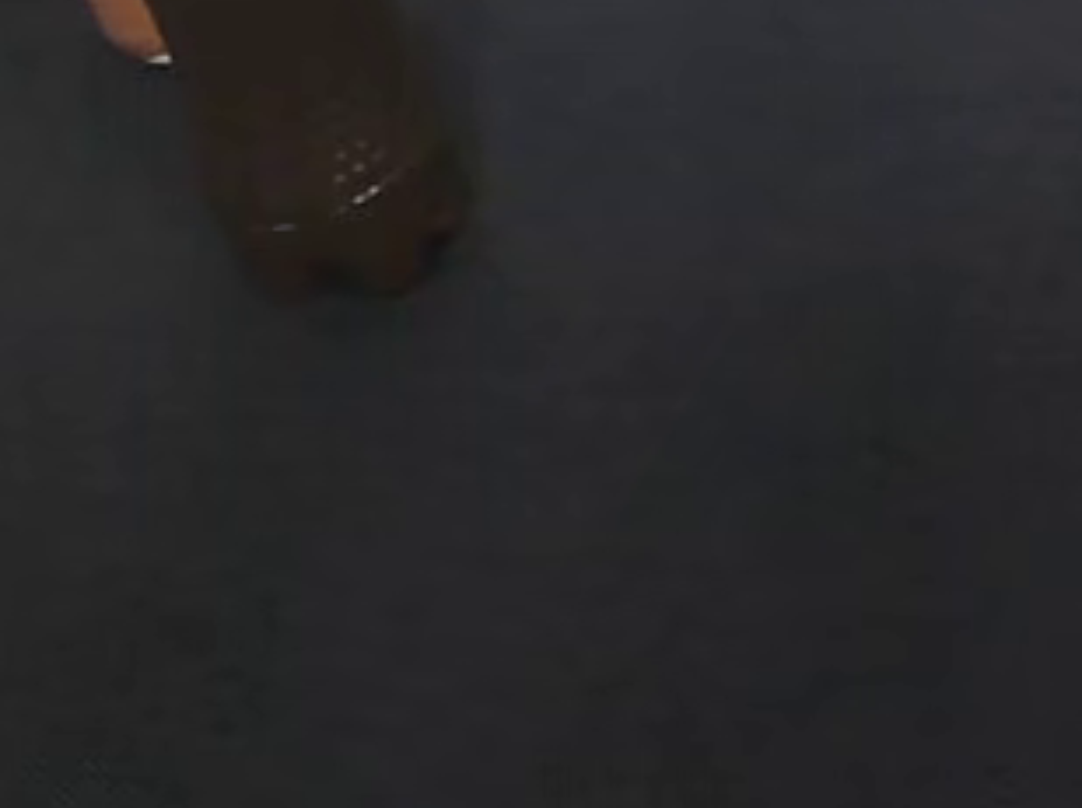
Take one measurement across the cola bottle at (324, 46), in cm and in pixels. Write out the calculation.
Real size ≈ 4.5 cm
Opposite edges: (187, 95), (399, 20)
Size in pixels = √((399 − 187)² + (95 − 20)²) = 225 px
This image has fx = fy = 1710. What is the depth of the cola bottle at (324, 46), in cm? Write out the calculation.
Depth = focal length × real size / size in pixels = 1710 × 4.5 / 225 = 34.2 cm
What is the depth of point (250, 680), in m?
0.311
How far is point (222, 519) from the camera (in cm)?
33.8
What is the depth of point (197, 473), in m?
0.347
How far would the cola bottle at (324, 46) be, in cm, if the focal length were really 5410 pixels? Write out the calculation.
Depth = focal length × real size / size in pixels = 5410 × 4.5 / 225 = 108.2 cm
